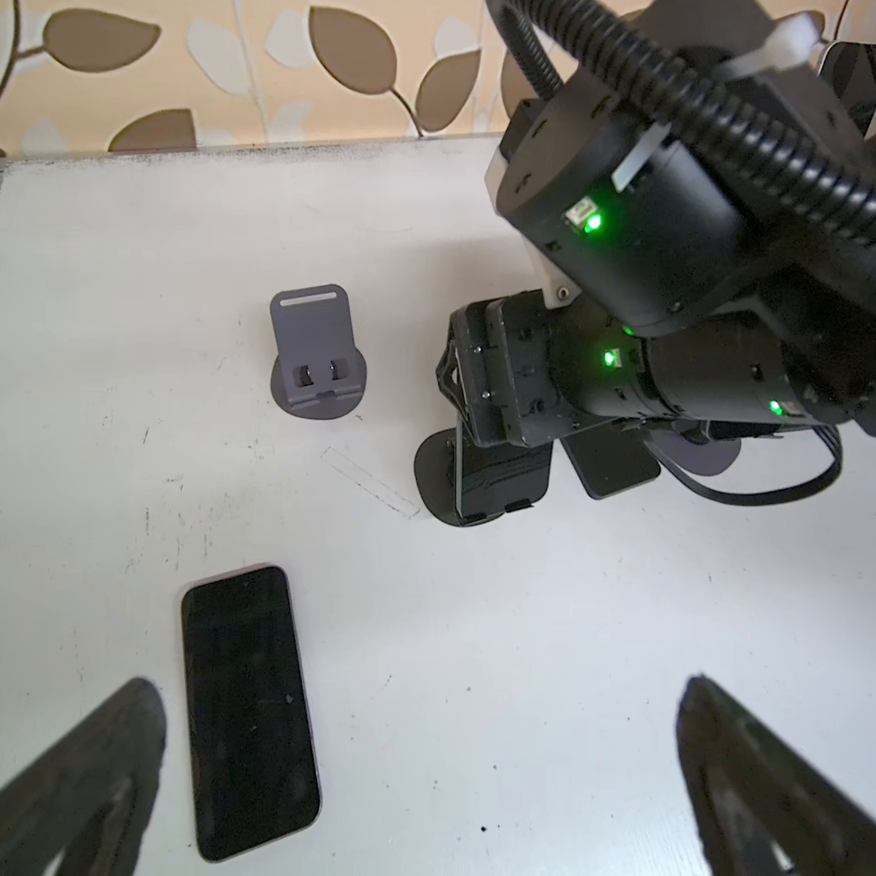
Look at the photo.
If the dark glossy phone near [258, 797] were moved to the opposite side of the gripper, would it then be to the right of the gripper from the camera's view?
Yes.

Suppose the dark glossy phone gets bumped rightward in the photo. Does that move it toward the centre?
Yes.

